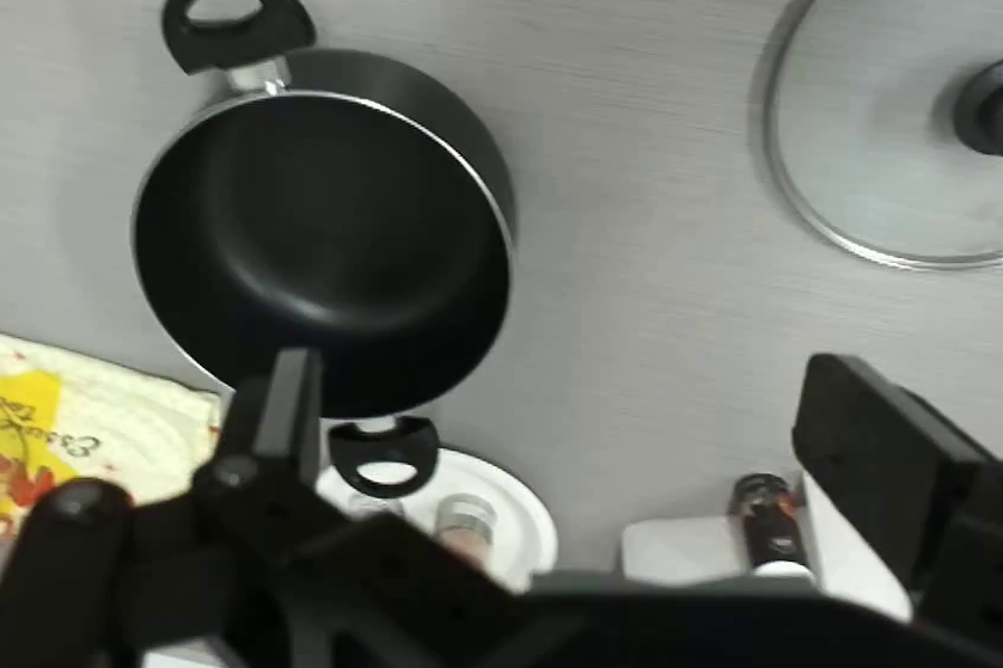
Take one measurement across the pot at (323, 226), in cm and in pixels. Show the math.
Actual size ≈ 23.5 cm
Edge pixels: (147, 172), (516, 226)
Apparent size = √((516 - 147)² + (226 - 172)²) = 373 px
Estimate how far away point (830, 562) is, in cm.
64.0
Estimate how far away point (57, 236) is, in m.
0.700
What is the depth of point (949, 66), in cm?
51.6
